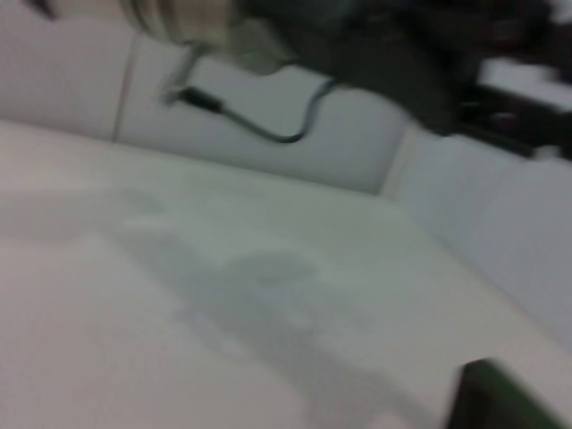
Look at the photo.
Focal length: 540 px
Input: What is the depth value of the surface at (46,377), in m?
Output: 0.287 m
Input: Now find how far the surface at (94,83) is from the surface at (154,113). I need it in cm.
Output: 7.3 cm
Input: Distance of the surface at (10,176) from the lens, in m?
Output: 0.493 m
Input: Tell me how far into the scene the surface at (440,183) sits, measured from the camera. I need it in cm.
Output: 66.1 cm
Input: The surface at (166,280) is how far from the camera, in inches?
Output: 16.0 in
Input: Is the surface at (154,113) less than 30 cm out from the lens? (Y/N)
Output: N
